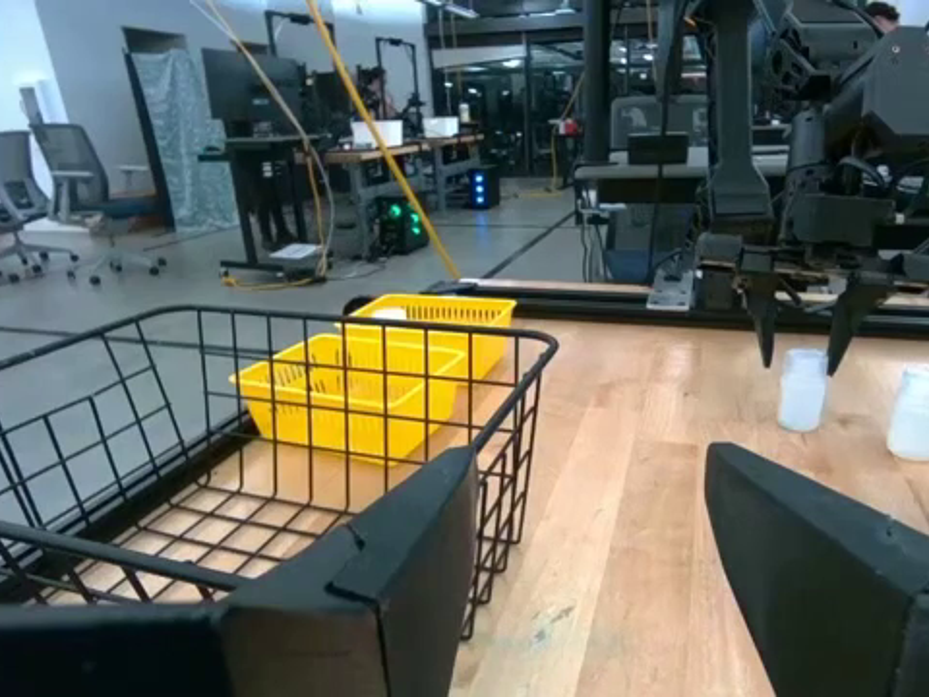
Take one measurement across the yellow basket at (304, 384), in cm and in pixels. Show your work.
True size ≈ 16.9 cm
Edge pixels: (238, 386), (453, 406)
Size in pixels = √((453 − 238)² + (406 − 386)²) = 216 px
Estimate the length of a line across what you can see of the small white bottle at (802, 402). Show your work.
True size ≈ 6.6 cm
Edge pixels: (800, 431), (806, 350)
Size in pixels = √((806 − 800)² + (431 − 350)²) = 81 px
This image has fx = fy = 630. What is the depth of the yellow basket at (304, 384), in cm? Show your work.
Distance = focal length × true size ÷ size in pixels = 630 × 16.9 ÷ 216 = 49.3 cm
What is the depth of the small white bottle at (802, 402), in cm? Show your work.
Distance = focal length × true size ÷ size in pixels = 630 × 6.6 ÷ 81 = 51.3 cm
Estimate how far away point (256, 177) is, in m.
4.01
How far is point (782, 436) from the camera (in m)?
0.51
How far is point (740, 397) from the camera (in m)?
0.57
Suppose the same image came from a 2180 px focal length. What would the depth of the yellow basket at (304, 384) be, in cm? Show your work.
Distance = focal length × true size ÷ size in pixels = 2180 × 16.9 ÷ 216 = 170.6 cm
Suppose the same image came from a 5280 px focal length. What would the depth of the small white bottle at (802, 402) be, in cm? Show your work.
Distance = focal length × true size ÷ size in pixels = 5280 × 6.6 ÷ 81 = 430.2 cm
